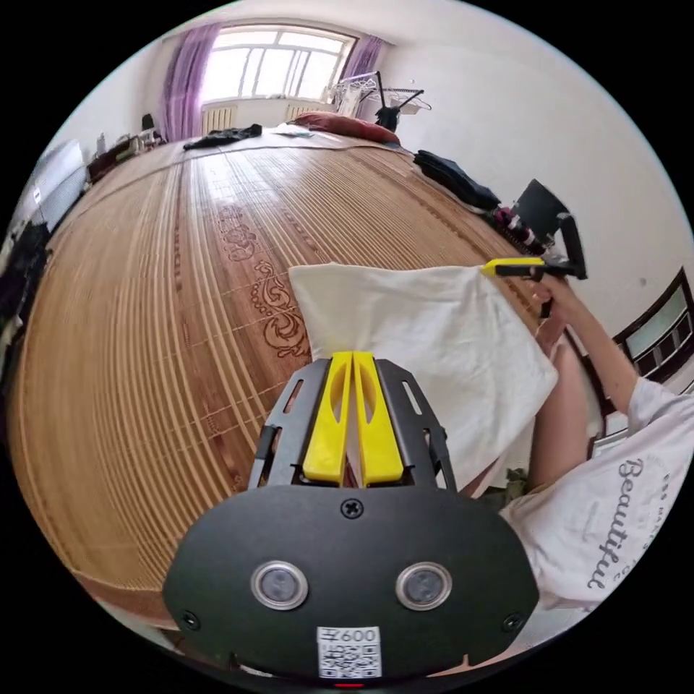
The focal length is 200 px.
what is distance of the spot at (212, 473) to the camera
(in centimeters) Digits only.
15.0
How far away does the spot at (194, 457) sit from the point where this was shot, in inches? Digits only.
5.9
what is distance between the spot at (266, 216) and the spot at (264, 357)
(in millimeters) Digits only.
290
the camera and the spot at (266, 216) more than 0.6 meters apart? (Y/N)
N
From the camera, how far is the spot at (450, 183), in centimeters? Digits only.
58.6
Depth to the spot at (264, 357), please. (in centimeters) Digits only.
21.1
